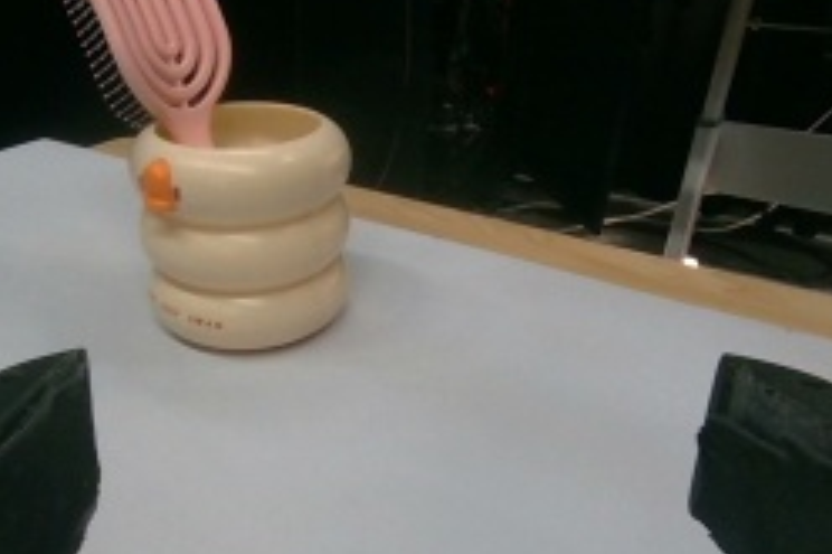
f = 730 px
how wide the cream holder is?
Approximately 9.4 cm.
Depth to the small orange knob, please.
30.7 cm.
